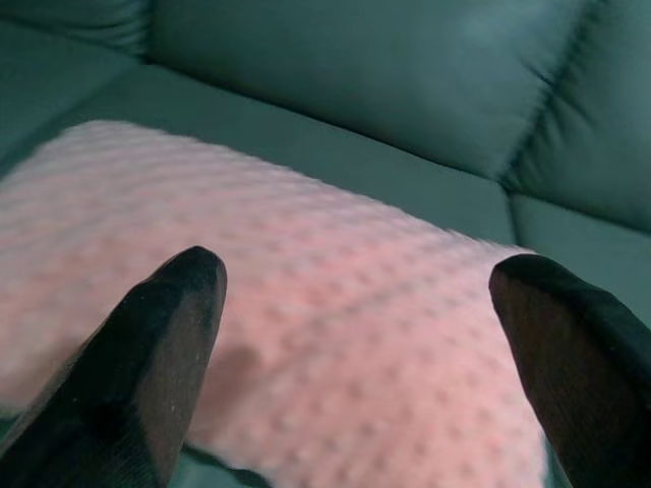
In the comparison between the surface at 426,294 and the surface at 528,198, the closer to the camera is the surface at 426,294.
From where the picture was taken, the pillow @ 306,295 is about 22.7 cm away.
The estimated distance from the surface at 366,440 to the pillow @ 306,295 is 7.9 cm.
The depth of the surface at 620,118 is 50.8 cm.
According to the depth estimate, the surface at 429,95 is 51.8 cm from the camera.
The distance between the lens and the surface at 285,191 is 28.7 cm.
